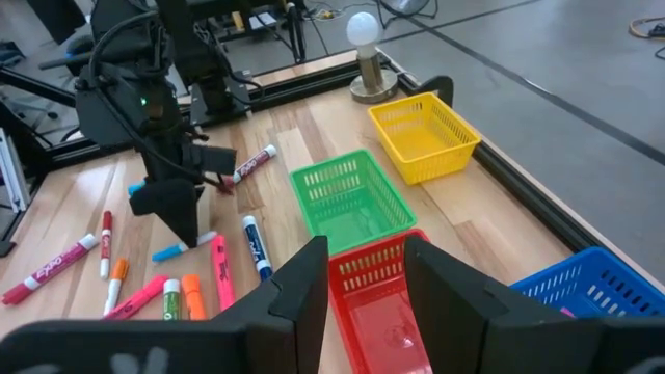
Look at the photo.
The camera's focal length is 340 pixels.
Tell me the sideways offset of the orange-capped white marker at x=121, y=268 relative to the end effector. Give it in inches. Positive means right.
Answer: -11.4
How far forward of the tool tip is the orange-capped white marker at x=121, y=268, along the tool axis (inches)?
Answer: 10.9
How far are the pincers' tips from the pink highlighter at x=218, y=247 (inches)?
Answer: 14.2
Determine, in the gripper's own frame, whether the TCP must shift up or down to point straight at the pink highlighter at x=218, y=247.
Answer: down
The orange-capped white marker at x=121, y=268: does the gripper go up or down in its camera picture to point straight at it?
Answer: down
